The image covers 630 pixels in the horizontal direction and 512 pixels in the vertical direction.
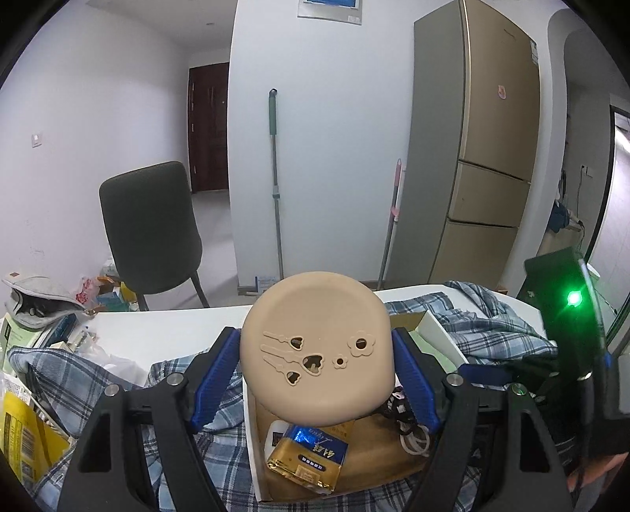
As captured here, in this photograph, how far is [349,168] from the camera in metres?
1.194

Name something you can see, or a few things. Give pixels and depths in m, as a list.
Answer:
- box (437,335): 0.278 m

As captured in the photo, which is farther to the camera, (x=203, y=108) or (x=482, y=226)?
(x=203, y=108)

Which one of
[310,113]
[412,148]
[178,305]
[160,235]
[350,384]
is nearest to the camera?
[350,384]

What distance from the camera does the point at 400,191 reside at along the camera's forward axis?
1.284 m

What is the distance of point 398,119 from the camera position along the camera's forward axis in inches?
41.91

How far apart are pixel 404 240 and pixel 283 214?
0.690 metres

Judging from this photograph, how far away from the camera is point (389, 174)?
4.036 ft

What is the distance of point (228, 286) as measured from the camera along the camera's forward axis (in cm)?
164.6

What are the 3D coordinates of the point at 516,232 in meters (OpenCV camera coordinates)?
(1.053, -0.174, 0.932)

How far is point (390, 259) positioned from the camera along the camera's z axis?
4.972ft

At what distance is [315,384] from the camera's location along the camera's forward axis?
91 mm

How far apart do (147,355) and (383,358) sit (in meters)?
0.312

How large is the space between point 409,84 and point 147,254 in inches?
58.77

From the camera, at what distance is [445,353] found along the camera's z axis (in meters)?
0.259

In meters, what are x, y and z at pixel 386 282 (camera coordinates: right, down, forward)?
(0.485, 0.115, 1.586)

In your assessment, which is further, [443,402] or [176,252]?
[176,252]

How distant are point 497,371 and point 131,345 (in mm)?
433
